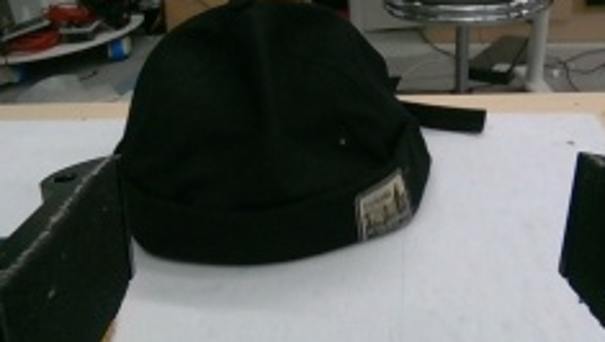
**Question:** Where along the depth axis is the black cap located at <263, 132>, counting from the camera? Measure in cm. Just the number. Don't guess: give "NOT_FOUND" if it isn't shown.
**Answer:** 28.1

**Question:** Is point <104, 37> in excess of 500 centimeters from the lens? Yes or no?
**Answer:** No

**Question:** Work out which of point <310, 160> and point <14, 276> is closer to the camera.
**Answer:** point <14, 276>

